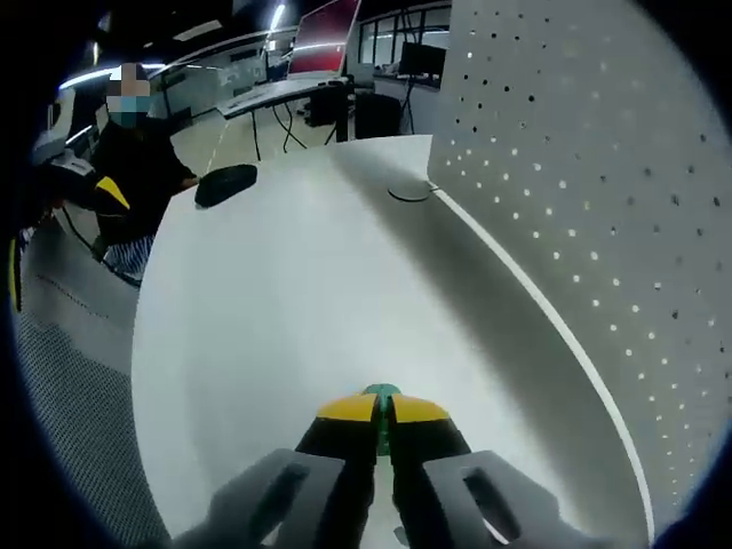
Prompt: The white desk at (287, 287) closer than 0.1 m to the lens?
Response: nope

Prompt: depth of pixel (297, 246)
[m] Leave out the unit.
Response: 0.218

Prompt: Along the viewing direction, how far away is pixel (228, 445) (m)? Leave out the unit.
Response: 0.107

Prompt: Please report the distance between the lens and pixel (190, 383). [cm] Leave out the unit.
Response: 12.8

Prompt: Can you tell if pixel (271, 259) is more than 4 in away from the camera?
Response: yep

